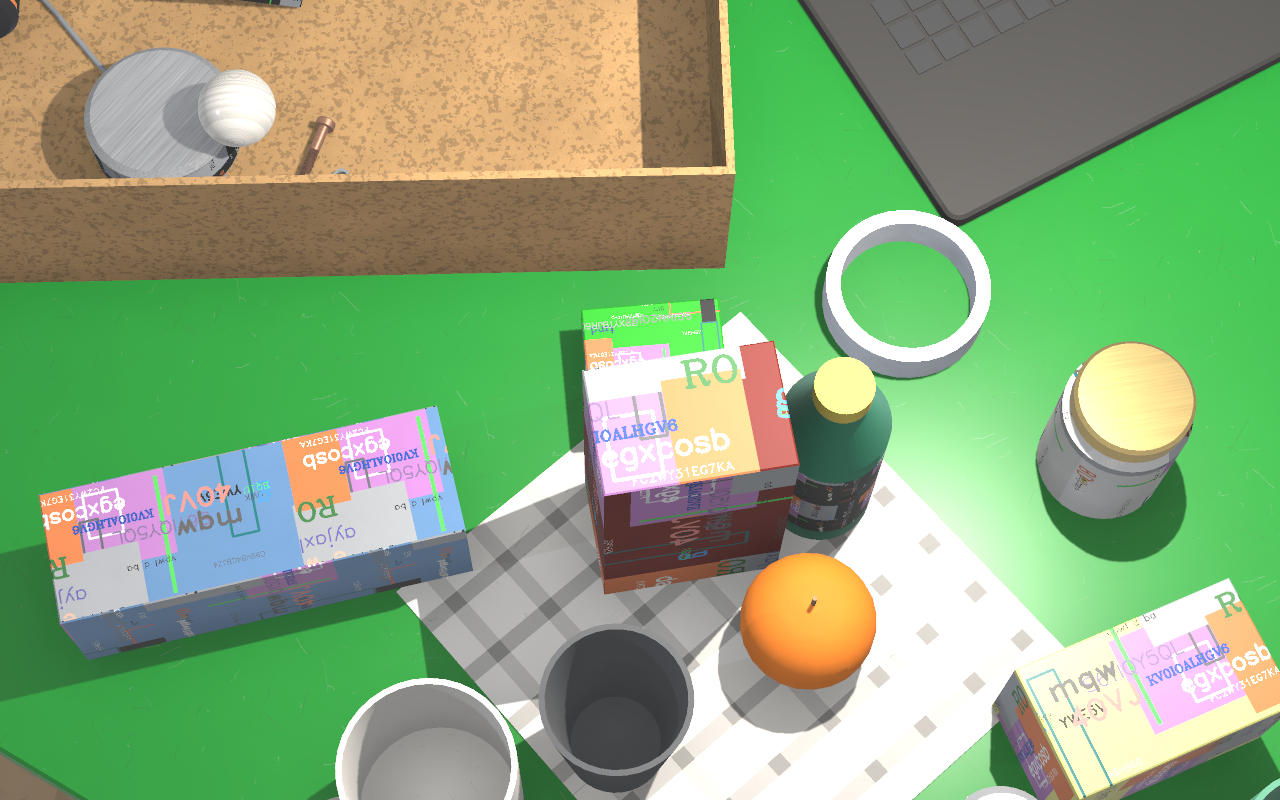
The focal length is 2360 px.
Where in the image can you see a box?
[688,465]

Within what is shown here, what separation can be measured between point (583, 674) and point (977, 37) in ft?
1.498

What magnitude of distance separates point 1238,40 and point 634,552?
1.614ft

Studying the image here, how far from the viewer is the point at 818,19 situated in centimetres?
139.4

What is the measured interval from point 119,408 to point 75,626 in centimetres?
15.6

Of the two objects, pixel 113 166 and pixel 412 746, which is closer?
pixel 412 746

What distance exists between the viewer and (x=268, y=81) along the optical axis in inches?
54.48

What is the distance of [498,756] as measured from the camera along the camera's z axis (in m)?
1.241

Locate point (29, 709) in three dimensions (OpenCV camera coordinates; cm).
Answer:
(-32.3, 16.4, 125.1)

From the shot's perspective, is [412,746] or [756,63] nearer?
[412,746]

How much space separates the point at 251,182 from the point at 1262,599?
58.6cm

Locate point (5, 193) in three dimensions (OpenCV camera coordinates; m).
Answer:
(-0.331, -0.108, 1.233)

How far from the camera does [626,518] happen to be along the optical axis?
1.159 m

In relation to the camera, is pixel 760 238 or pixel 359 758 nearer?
pixel 359 758

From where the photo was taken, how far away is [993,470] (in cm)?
130.6

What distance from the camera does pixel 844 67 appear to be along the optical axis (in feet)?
4.560

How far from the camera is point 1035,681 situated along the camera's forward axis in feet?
3.882

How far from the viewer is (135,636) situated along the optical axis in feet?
4.074
